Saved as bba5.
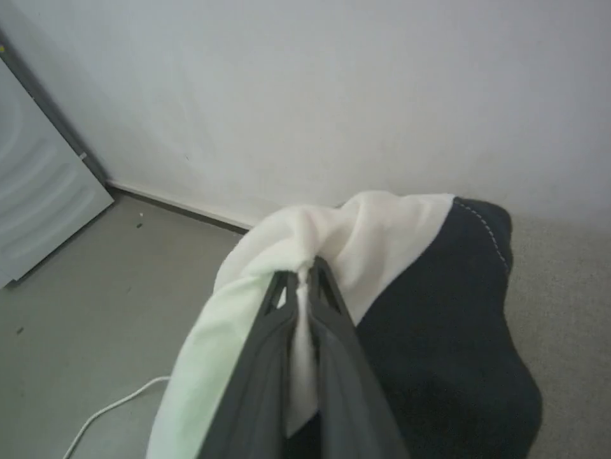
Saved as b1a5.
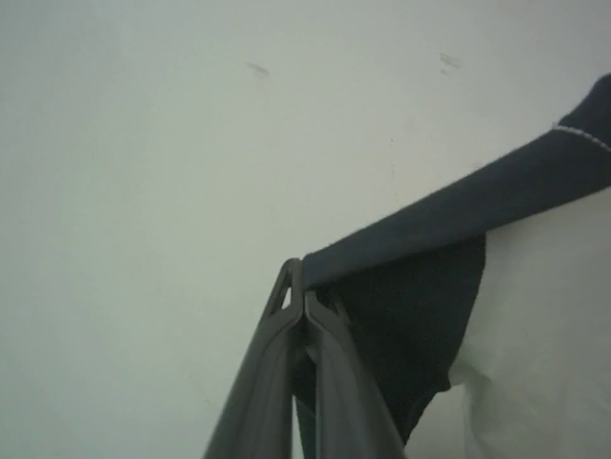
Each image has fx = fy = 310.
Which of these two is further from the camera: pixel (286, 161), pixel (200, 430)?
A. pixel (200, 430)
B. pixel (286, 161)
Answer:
A.
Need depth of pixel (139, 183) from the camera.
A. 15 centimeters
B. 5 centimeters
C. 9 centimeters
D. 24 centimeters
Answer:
D.
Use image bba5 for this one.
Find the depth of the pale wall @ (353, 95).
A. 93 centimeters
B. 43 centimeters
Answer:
B.
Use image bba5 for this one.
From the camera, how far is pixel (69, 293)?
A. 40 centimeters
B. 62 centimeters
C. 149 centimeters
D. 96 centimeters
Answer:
D.
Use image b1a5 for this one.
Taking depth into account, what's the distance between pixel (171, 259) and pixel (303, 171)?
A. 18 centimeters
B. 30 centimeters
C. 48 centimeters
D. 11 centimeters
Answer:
D.
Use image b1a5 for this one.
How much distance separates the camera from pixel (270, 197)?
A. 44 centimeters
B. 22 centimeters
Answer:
B.
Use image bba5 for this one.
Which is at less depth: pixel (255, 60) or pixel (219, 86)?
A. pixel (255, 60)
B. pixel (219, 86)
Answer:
A.
